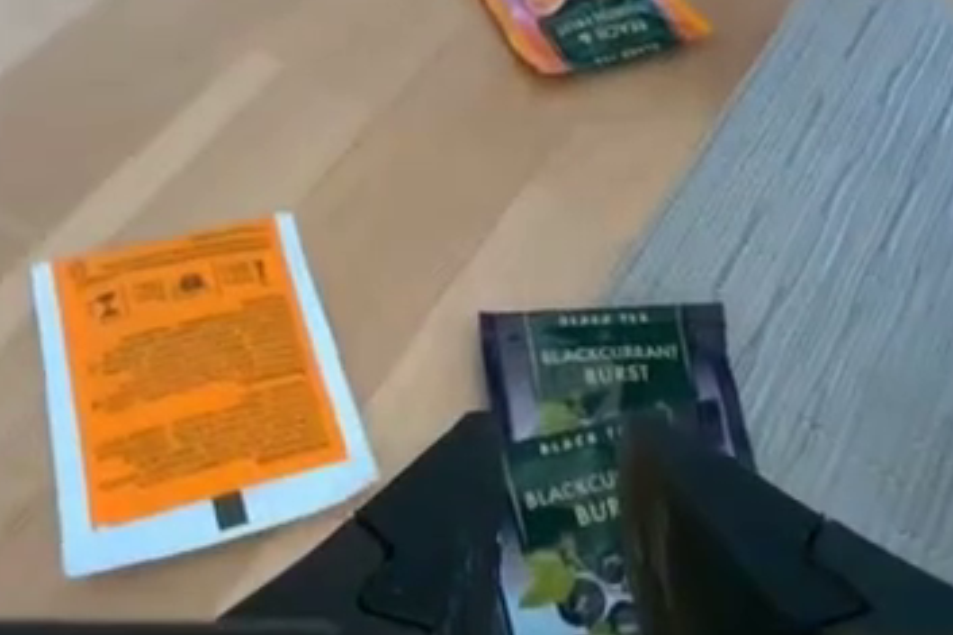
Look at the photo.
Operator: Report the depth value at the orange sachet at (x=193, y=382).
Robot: 203 millimeters
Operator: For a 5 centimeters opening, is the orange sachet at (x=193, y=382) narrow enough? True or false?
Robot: False
